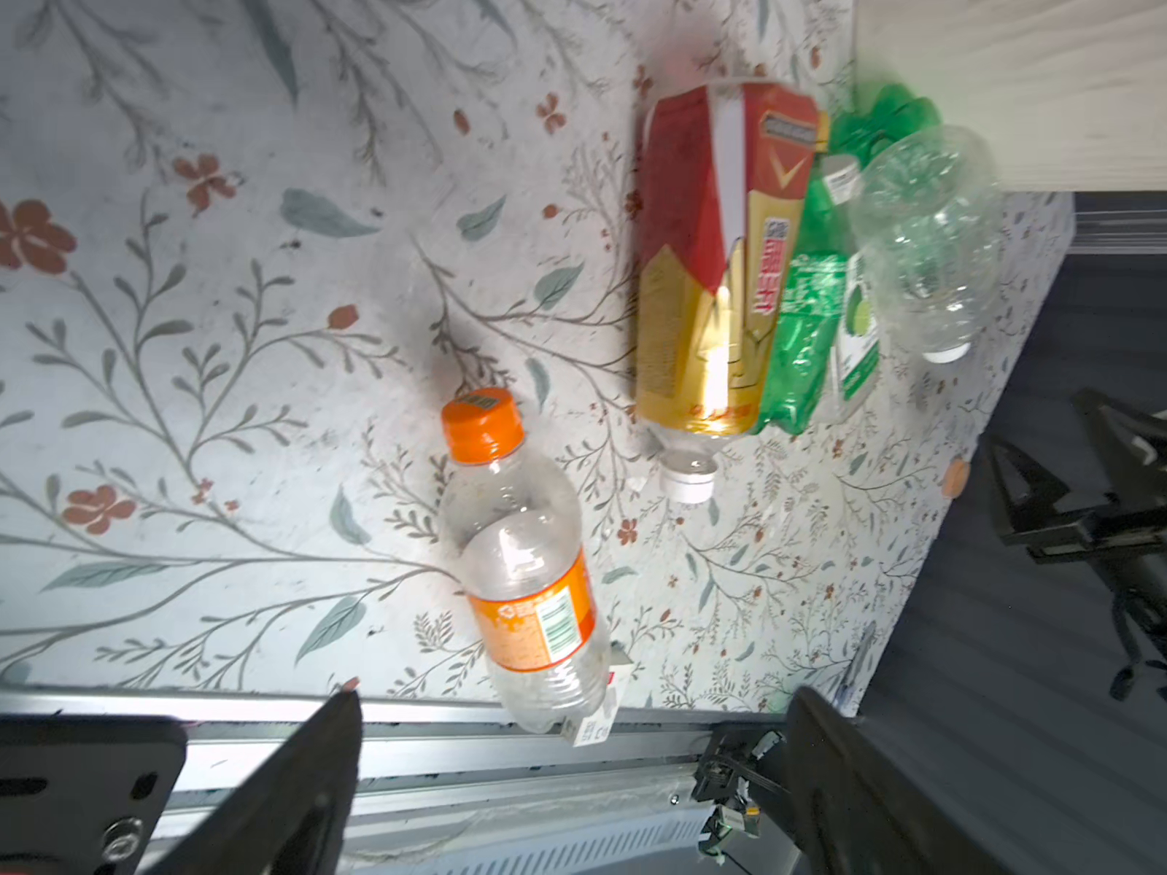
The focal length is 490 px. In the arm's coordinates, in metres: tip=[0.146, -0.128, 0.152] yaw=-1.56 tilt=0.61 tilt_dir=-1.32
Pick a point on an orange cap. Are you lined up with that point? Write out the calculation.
Orange cap: pixel (481, 421)
Spot straight below the gripper: (369, 469)
Error right in the picture ≈ 0.032 m
Error up in the picture ≈ 0.026 m
Picture right, in the arm's axes = (cos(yaw), sin(yaw)) = (cos(-1.56), sin(-1.56)) = (0.011, -1.000)
Picture up, in the arm's axes = (-sin(yaw), cos(yaw)) = (1.000, 0.011)
Move = error right × picture right + error up × picture up = 0.032 × (0.011, -1.000) + 0.026 × (1.000, 0.011) = (0.026, -0.032) m
Target = tip + move = (0.146, -0.128) + (0.026, -0.032) = (0.172, -0.160) m
Distance to move = √(0.026² + (-0.032)²) = 0.041 m
Lined up (within 0.02 m)? 0.041 ≥ 0.02, so no
